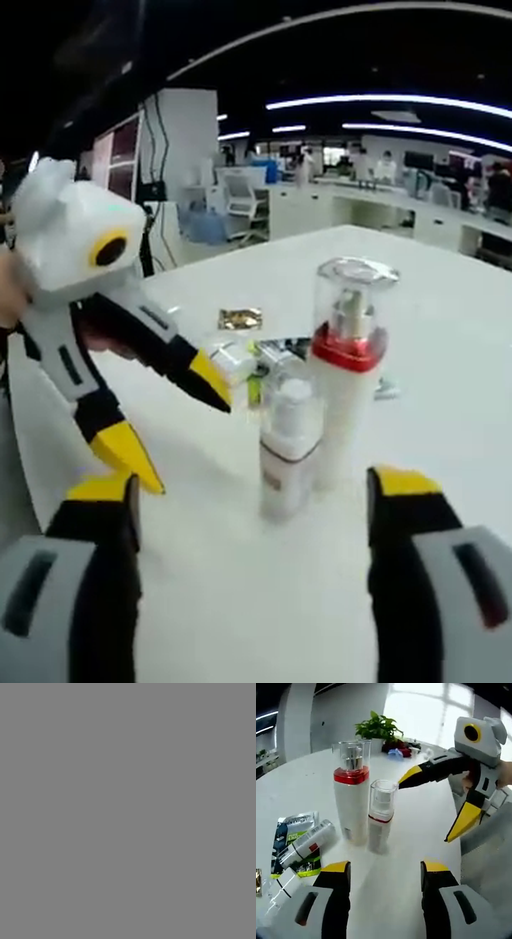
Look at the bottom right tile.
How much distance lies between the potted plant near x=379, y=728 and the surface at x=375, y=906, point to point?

92.8 cm

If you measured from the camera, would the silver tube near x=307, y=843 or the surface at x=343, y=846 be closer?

the silver tube near x=307, y=843

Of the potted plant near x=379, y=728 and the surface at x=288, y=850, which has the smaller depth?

the surface at x=288, y=850

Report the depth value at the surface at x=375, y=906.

11.6 cm

